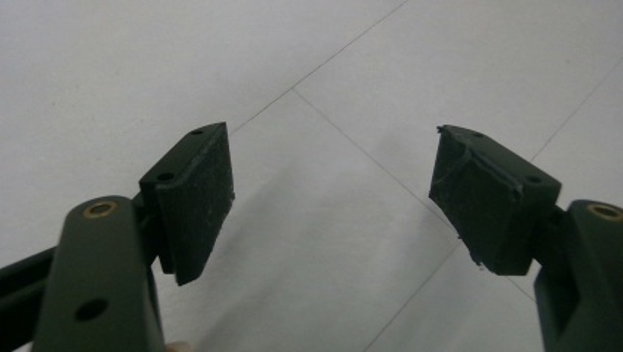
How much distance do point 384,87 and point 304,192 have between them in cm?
6.0

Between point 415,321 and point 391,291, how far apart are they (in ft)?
0.04

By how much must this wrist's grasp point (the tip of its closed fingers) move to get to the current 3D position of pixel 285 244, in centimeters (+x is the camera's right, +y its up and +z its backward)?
(-1.4, -2.9, -0.8)

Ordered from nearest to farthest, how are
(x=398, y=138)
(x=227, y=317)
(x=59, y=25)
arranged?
1. (x=227, y=317)
2. (x=398, y=138)
3. (x=59, y=25)

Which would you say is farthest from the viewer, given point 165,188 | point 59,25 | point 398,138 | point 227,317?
point 59,25

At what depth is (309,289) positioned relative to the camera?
10.9cm

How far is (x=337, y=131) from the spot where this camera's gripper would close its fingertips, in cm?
2.9

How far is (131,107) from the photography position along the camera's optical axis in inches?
5.52

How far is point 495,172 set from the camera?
7.6cm

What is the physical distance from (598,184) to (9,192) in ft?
0.75

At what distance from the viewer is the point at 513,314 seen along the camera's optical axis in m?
0.10

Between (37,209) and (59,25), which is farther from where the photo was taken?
(59,25)

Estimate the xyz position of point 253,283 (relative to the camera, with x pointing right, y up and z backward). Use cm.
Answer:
(-2.0, -3.7, -11.0)

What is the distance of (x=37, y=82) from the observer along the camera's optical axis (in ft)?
0.48

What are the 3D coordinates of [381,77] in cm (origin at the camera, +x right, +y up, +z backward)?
(3.1, 4.4, -14.2)

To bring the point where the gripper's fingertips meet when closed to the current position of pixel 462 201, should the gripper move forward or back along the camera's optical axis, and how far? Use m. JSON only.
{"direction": "back", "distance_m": 0.017}

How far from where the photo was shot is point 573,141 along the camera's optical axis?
0.13 m

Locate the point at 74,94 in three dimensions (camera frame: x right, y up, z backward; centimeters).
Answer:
(-10.8, 3.7, -14.4)

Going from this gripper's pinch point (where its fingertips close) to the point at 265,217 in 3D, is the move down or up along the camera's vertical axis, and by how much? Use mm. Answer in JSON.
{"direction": "down", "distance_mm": 20}

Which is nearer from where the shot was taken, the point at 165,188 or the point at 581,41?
the point at 165,188

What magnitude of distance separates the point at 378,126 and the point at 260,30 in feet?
0.25

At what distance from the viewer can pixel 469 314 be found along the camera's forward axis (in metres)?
0.10

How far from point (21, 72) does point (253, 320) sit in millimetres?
159

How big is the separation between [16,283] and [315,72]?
0.12 metres

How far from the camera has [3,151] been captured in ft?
0.44

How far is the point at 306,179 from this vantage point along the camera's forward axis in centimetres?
12.5

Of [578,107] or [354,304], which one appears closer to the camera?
[354,304]
